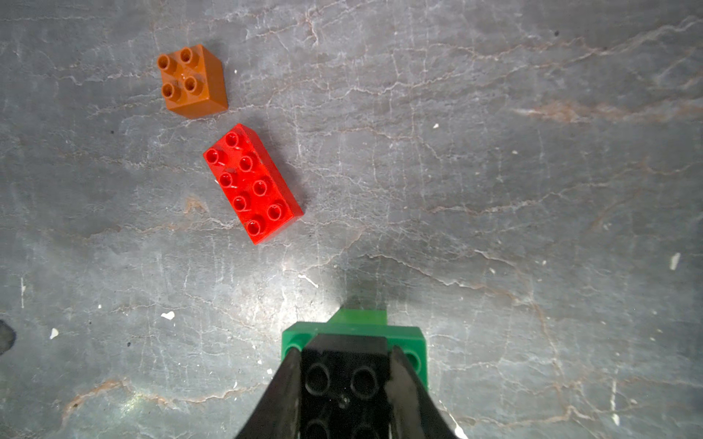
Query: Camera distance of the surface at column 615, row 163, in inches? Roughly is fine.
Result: 5
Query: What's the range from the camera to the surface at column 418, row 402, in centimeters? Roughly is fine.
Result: 7
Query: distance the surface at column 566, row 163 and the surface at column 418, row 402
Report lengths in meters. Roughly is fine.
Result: 0.15
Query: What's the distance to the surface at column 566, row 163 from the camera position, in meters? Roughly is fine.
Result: 0.14
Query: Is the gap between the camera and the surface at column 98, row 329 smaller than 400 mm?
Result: Yes.
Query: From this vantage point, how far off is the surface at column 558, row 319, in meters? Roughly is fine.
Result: 0.14
